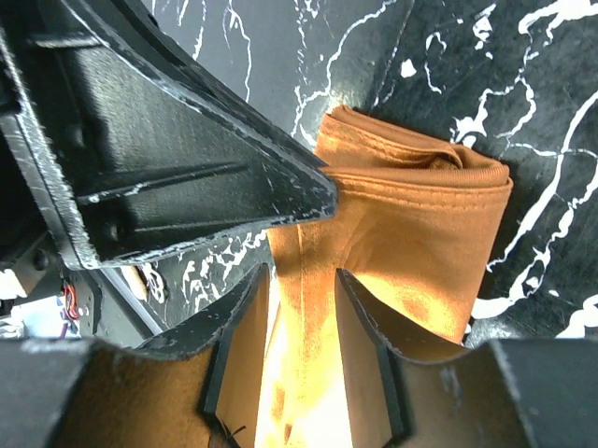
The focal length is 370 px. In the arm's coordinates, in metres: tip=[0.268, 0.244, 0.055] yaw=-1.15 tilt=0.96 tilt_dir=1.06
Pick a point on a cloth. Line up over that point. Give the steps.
Cloth: at (412, 231)
Where the gripper would land: (302, 274)
Error right in the image ≈ 0.042 m
Error up in the image ≈ 0.020 m
Image right, in the arm's axes = (cos(yaw), sin(yaw)) = (cos(-1.15), sin(-1.15)) = (0.408, -0.913)
Image up, in the arm's axes = (-sin(yaw), cos(yaw)) = (0.913, 0.408)
Move = error right × image right + error up × image up = 0.042 × (0.408, -0.913) + 0.020 × (0.913, 0.408) = (0.035, -0.030) m
Target = tip + move = (0.268, 0.244) + (0.035, -0.030) = (0.303, 0.214) m
Length of the move = √(0.035² + (-0.030)²) = 0.046 m
Lined up already (within 0.02 m)? 0.046 ≥ 0.02, so no
